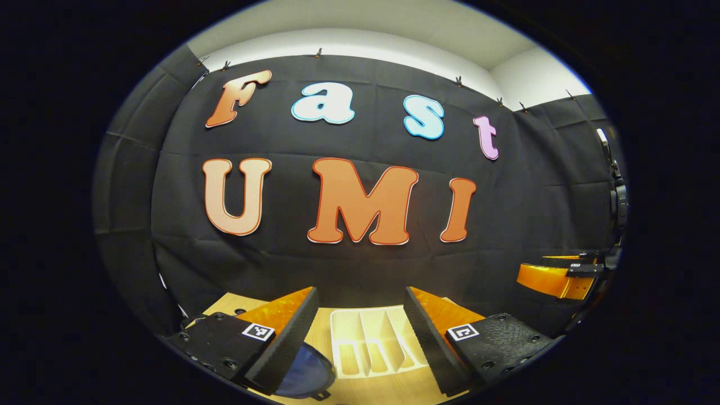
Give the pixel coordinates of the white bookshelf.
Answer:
(374, 343)

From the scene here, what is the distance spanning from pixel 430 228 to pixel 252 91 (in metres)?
0.927

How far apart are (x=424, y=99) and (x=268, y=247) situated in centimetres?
89.8

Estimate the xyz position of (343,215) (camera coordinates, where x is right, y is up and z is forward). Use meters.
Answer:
(-0.049, -0.037, 0.583)

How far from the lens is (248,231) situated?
53.8cm

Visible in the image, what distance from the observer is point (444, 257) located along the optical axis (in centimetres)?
66.4

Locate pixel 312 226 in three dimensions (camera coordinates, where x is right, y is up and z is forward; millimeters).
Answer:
(-155, -81, 582)

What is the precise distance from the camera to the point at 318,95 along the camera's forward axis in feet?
1.774

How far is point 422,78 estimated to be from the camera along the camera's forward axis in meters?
0.586

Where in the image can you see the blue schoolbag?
[306, 374]

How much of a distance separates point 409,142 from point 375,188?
0.767 ft

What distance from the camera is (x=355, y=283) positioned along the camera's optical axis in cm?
66.3

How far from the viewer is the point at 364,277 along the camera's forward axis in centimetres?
66.8

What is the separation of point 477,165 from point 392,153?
0.422 meters

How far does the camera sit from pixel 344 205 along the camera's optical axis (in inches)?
22.82

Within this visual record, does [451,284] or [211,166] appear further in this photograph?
[451,284]

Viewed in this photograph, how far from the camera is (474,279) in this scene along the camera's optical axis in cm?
71.0
